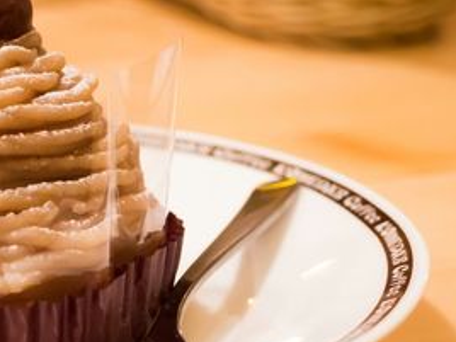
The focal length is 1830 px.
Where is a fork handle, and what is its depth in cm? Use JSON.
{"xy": [233, 235], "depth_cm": 36.4}
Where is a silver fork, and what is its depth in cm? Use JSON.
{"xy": [164, 330], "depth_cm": 33.1}
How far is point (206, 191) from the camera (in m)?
0.392
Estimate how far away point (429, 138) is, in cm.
47.2
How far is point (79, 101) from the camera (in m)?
0.322
